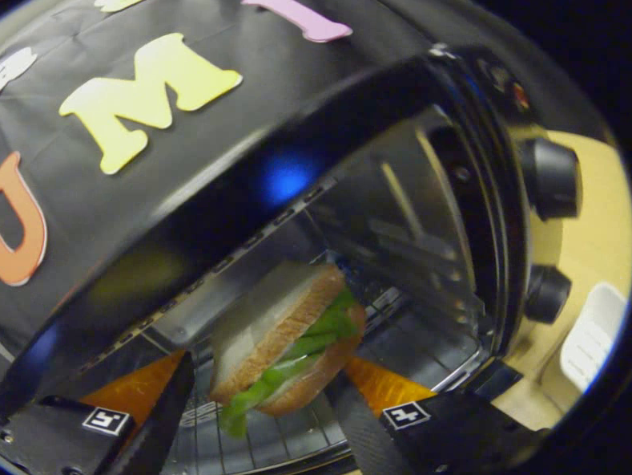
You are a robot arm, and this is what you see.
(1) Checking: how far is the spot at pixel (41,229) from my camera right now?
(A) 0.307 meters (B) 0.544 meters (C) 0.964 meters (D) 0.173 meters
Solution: A
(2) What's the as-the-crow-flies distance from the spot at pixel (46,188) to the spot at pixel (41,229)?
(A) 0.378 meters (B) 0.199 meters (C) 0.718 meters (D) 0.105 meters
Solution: D
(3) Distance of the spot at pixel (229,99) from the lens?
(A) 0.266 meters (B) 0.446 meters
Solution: B
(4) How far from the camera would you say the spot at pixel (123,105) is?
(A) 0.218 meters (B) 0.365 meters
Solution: B
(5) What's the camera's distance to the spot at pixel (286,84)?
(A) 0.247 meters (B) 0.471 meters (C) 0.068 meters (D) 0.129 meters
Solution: B
